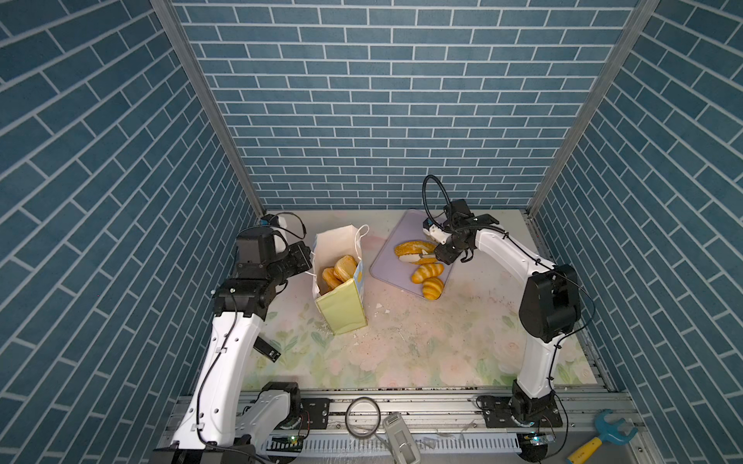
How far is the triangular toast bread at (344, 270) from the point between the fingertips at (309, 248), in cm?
13.3
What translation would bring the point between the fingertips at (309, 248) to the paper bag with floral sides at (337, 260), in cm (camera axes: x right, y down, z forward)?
5.6, 4.1, 11.0
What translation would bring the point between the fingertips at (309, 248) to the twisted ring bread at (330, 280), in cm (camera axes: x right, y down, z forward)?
3.7, 9.7, 9.4
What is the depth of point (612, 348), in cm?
83.9
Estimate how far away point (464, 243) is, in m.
0.771
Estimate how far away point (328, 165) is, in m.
1.111
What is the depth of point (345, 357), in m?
0.853
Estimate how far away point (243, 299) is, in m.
0.471
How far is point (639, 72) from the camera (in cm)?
76.5
